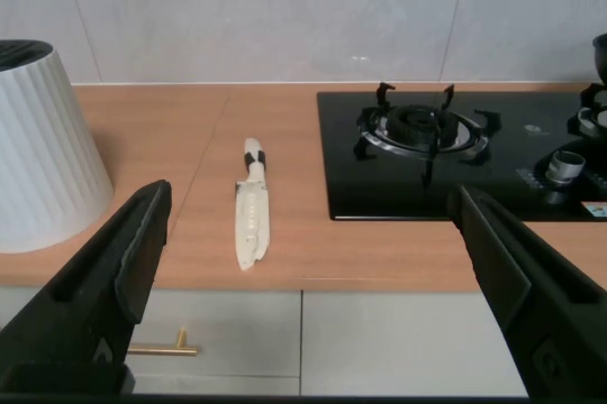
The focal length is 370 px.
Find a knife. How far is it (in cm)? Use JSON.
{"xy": [251, 204], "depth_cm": 43.2}
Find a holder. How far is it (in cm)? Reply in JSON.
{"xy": [11, 140], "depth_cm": 35.6}
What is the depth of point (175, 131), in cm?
59.4
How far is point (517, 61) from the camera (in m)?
0.787
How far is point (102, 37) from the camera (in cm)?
82.4
